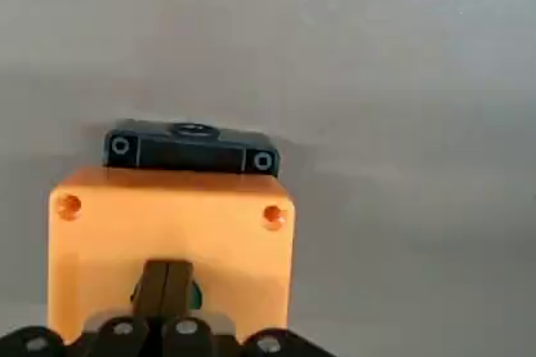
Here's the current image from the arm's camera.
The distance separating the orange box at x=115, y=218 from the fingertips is 3 centimeters.
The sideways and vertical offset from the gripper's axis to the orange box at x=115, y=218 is 2 centimeters left and 2 centimeters up.
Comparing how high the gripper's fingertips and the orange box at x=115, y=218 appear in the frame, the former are lower.
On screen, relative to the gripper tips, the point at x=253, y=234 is higher.
